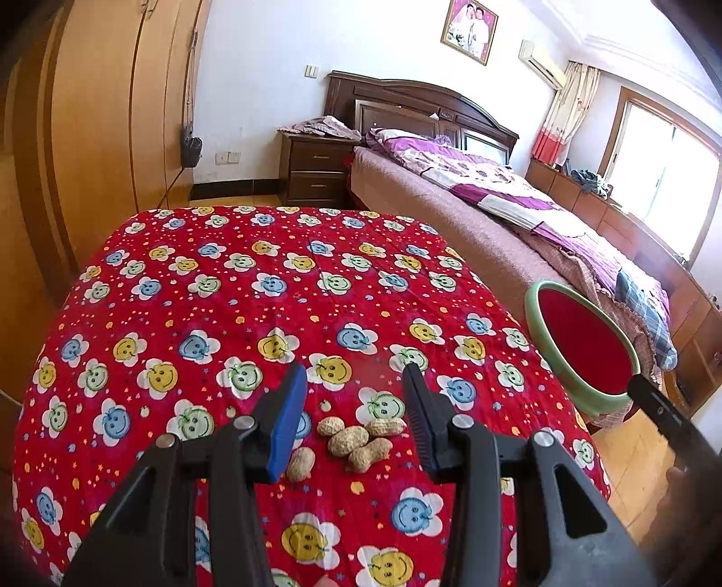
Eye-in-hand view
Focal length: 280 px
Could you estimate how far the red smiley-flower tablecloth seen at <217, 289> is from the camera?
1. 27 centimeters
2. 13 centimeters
1.
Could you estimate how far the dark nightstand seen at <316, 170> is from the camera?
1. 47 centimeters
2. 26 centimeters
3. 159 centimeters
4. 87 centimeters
3.
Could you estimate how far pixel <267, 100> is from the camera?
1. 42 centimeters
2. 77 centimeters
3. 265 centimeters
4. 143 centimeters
4.
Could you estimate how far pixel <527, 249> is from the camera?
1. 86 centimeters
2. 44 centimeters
1.
